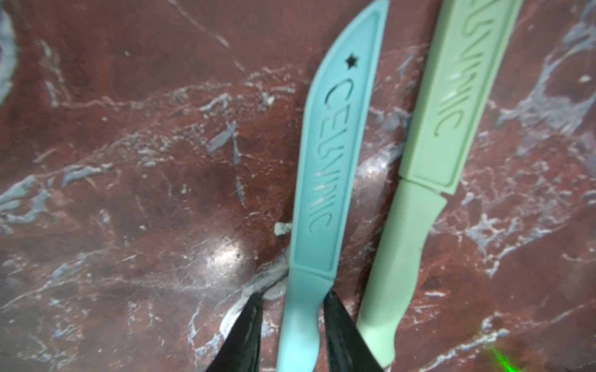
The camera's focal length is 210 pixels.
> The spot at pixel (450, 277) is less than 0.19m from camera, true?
Yes.
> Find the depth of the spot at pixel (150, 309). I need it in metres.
Around 0.096m.
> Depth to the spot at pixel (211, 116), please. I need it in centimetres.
I'd estimate 6.9cm.
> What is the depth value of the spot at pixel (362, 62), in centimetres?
6.3cm, roughly.
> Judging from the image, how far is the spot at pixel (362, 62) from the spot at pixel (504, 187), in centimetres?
7.5cm
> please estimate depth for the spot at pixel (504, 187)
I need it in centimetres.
The camera is 8.3cm from the spot at pixel (504, 187).
